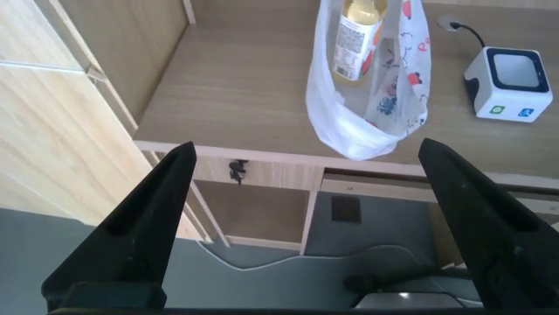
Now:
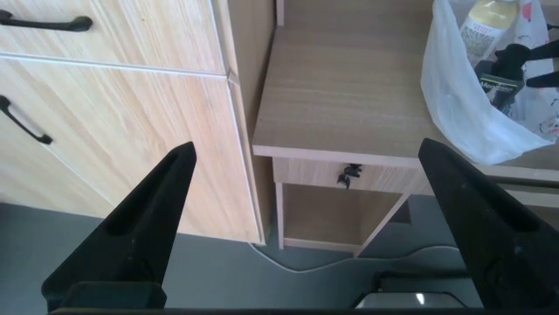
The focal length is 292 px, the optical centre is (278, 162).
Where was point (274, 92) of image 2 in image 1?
[167, 88]
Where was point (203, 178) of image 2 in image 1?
[116, 173]
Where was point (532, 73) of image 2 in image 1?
[411, 68]
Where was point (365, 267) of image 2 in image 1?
[310, 265]
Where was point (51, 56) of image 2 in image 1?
out of view
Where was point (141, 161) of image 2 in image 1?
[53, 156]
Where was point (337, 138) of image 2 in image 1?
[216, 133]
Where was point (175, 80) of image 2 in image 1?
[40, 75]
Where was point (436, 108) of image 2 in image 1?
[308, 103]
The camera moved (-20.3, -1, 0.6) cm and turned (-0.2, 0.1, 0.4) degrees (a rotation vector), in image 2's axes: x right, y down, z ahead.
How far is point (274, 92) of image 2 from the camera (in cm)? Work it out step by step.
Same point in image 1: (167, 88)
Lens distortion: small
Corrected for the turn = (167, 88) rotated by (0.2, -0.1, -0.4) degrees = (166, 88)
Shift in x = 166 - 274 = -108 px
Pixels from centre = 166 - 278 = -112 px
Depth = (focal length * move right - pixels from centre * move ahead) / shift = (292 * (-20.3) - (-112) * 0.6) / (-108) = (-5927.6 - (-67.2)) / (-108) = -5860.4 / (-108) = 54.3 cm
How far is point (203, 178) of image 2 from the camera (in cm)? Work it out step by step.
Same point in image 1: (116, 173)
Lens distortion: small
Corrected for the turn = (116, 173) rotated by (0.2, -0.1, -0.4) degrees = (115, 173)
Shift in x = 115 - 203 = -88 px
Pixels from centre = 115 - 278 = -163 px
Depth = (focal length * move right - pixels from centre * move ahead) / shift = (292 * (-20.3) - (-163) * 0.6) / (-88) = (-5927.6 - (-97.8)) / (-88) = -5829.8 / (-88) = 66.2 cm
